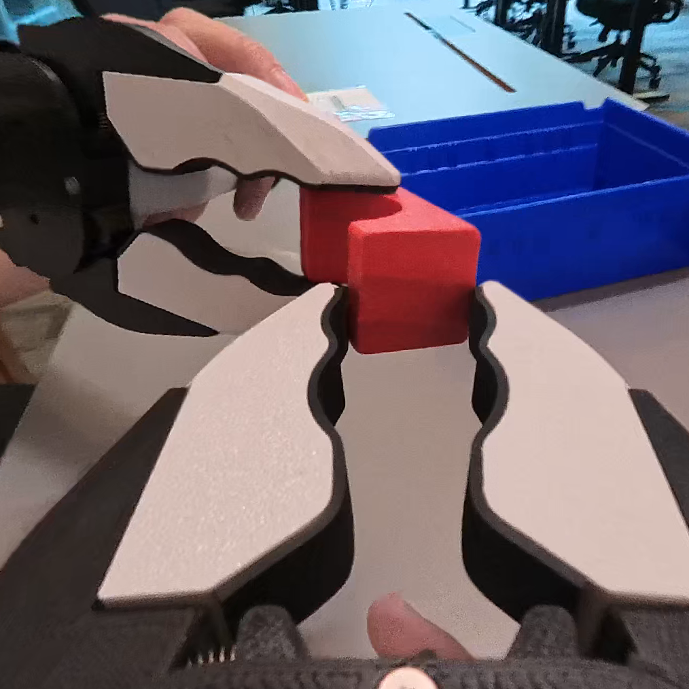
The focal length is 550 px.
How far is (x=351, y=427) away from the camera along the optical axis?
0.377 m

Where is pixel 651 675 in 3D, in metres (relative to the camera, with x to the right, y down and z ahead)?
(0.032, 0.033, 0.053)

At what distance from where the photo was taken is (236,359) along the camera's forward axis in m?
0.104

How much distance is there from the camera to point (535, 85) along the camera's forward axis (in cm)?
89.6

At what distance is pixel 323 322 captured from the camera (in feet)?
0.370

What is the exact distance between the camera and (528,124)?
0.568 metres

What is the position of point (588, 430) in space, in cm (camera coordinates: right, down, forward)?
(3.8, 1.3, 8.1)

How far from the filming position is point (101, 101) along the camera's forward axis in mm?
173

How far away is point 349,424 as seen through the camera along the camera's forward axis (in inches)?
14.98

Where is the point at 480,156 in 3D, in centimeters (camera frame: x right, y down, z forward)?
(15.2, -20.7, 57.6)

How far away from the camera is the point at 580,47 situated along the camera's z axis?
4.095 meters

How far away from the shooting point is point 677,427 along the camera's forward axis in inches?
3.18
